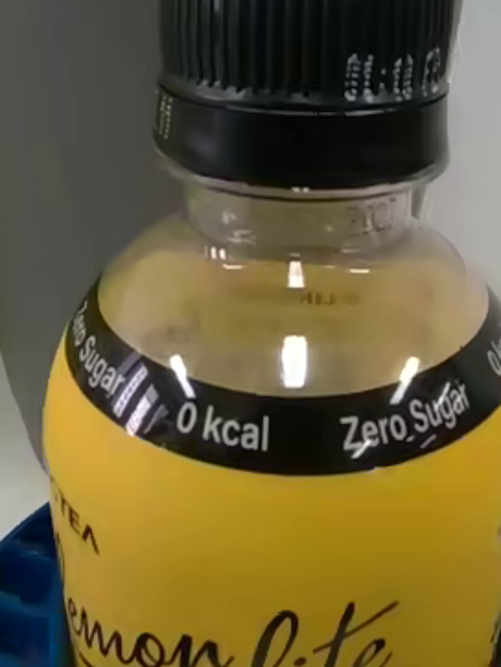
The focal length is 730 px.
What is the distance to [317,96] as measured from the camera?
79 millimetres

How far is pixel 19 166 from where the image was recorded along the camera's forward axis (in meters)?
0.202

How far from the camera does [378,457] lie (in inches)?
3.36

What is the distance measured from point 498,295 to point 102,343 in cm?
37.1

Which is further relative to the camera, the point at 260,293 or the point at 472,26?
the point at 472,26

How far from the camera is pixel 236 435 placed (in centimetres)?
8.5

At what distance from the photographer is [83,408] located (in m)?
0.095

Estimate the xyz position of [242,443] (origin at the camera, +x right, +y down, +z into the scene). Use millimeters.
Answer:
(-1, 12, 85)

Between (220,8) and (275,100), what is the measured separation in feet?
0.039

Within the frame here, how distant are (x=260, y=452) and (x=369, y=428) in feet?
0.043

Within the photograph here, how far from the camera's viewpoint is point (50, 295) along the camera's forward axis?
0.229 m

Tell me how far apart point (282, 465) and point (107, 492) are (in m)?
0.023

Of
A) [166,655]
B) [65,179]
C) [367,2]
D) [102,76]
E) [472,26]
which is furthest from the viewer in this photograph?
[472,26]

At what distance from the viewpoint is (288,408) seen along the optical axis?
8.5cm

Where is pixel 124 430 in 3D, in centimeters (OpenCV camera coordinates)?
(-1.5, 1.1, 9.0)

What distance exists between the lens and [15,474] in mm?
306

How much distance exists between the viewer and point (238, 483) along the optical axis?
0.279ft

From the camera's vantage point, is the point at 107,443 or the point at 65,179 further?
the point at 65,179

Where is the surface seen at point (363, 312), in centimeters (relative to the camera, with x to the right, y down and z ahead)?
(1.4, -0.3, 9.0)

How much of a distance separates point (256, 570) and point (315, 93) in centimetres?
5.6

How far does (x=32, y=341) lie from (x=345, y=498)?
18.6cm

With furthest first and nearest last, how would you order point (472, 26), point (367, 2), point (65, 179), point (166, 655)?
point (472, 26) → point (65, 179) → point (166, 655) → point (367, 2)

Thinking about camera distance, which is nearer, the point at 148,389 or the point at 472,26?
the point at 148,389
